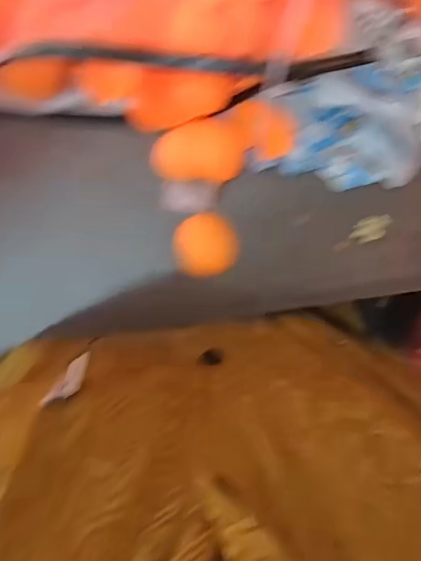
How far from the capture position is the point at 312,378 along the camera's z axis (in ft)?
0.807

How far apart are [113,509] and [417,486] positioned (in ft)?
0.378

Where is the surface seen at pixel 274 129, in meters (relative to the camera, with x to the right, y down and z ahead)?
(0.043, -0.101, 0.286)

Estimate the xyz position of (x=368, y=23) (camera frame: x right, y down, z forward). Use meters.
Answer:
(0.097, -0.160, 0.246)

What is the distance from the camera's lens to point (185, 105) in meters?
0.281

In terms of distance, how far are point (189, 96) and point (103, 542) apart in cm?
22.0

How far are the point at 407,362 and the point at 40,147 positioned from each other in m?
0.391

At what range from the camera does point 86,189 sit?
0.530 metres

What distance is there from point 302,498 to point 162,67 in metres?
0.229

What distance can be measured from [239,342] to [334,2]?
20.7cm

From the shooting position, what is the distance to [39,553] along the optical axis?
0.178m

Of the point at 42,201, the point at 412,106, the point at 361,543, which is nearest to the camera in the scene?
the point at 361,543

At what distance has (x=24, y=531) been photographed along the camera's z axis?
182mm

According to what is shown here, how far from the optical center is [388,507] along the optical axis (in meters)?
0.185

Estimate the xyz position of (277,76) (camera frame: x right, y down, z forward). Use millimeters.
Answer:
(40, -120, 248)

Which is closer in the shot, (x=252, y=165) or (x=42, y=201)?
(x=252, y=165)

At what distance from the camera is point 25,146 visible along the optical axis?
1.532ft

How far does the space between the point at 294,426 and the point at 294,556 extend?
0.186ft

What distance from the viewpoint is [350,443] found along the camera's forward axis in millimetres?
207

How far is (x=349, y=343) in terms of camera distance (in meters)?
0.297

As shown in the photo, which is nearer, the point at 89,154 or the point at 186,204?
the point at 186,204

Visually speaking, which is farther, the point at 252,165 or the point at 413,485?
the point at 252,165

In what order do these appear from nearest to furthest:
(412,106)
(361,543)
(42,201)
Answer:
(361,543) → (412,106) → (42,201)
